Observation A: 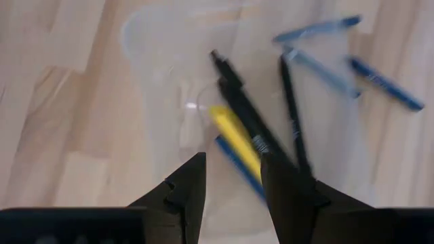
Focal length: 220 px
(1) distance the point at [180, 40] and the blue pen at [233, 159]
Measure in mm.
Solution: ~129 millimeters
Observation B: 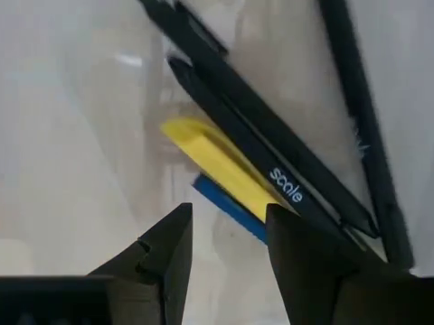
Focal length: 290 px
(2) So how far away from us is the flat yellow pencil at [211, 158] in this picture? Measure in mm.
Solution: ~125 millimeters
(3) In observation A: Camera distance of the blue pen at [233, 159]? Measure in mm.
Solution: ~203 millimeters
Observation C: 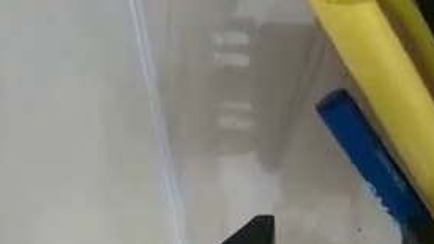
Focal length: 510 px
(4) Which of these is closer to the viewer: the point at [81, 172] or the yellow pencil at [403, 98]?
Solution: the yellow pencil at [403, 98]
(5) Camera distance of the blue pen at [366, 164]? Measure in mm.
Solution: ~102 millimeters
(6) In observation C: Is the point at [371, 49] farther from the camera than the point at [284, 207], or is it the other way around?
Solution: the point at [284, 207]
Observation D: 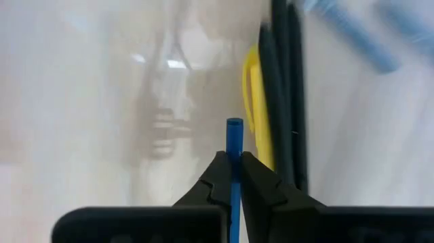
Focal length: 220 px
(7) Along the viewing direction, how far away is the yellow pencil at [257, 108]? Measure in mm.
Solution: ~127 millimeters
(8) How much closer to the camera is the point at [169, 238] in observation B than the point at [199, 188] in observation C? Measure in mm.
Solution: 53 millimeters
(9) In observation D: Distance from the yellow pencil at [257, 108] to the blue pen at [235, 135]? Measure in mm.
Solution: ~38 millimeters
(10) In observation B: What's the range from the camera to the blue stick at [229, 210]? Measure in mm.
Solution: ~136 millimeters
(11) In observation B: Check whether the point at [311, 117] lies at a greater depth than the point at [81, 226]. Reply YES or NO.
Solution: NO
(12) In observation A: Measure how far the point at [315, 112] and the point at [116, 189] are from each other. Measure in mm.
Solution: ~208 millimeters
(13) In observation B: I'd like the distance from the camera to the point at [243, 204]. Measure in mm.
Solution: ~132 millimeters
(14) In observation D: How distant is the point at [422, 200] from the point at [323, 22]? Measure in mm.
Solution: ~140 millimeters
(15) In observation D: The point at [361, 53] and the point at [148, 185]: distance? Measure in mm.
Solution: ~159 millimeters
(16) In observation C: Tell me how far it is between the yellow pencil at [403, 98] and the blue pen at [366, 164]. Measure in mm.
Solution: ~17 millimeters
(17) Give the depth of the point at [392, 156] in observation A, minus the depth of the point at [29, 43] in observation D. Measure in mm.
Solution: 80 millimeters
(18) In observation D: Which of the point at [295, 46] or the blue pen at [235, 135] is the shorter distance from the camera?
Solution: the blue pen at [235, 135]
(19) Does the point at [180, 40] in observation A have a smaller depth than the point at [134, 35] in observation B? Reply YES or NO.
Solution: NO
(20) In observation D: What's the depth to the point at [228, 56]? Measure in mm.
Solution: ~134 millimeters
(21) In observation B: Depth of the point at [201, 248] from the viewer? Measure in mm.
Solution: ~153 millimeters
